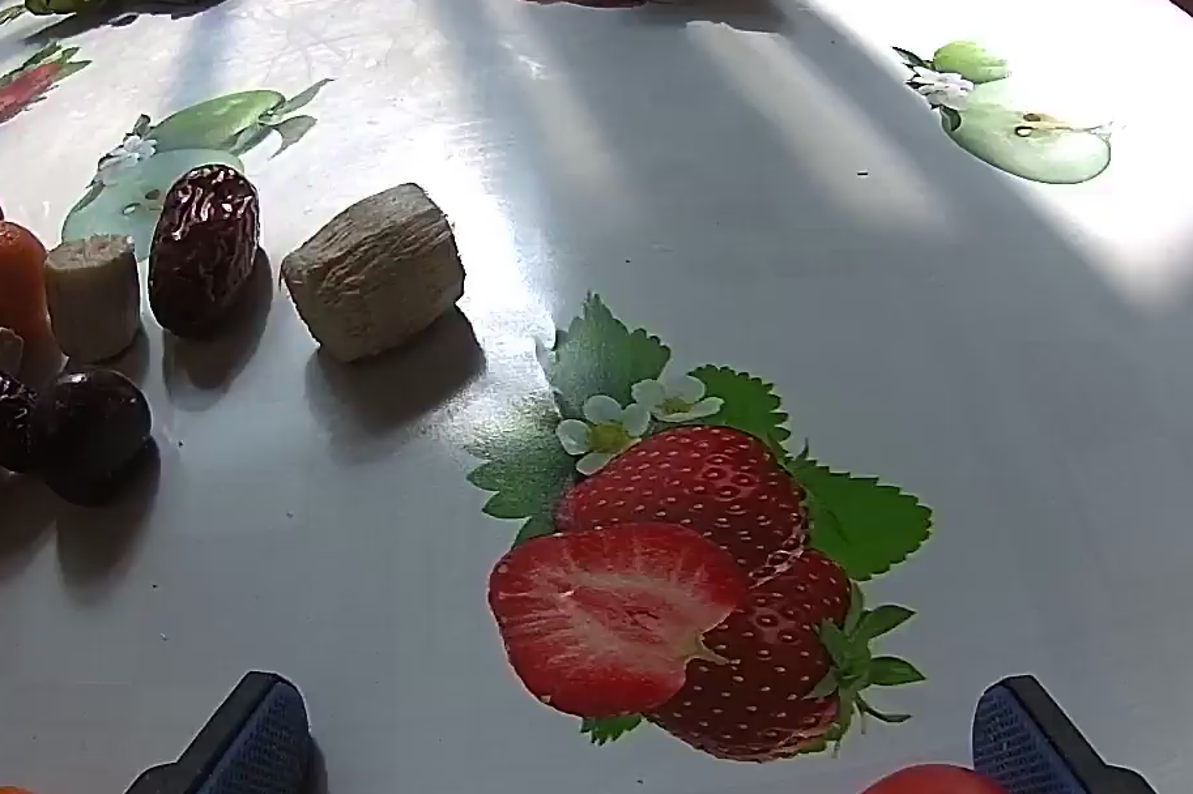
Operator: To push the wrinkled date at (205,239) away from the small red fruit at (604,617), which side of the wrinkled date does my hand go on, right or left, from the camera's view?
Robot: right
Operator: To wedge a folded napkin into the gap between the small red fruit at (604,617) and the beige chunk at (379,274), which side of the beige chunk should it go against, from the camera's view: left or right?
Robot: right
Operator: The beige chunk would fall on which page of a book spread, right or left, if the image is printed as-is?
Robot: left
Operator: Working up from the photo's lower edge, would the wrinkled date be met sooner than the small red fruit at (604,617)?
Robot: no
